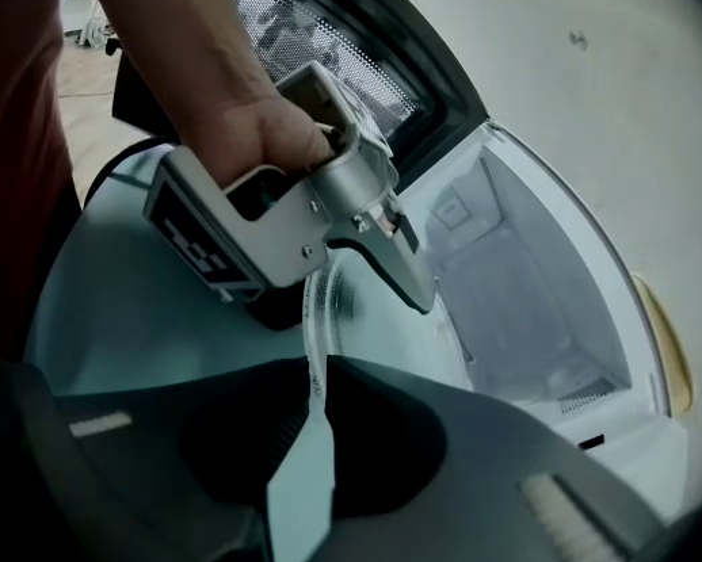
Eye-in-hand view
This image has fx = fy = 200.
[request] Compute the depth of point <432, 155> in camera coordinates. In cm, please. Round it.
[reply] Approximately 21 cm.
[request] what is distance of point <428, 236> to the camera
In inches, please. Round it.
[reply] Approximately 16 in.
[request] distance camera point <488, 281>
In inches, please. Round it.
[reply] Approximately 16 in.
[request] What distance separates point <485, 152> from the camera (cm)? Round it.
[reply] Approximately 20 cm.
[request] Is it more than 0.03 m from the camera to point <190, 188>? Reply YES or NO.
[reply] YES.
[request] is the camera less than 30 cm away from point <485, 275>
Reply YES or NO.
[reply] NO.
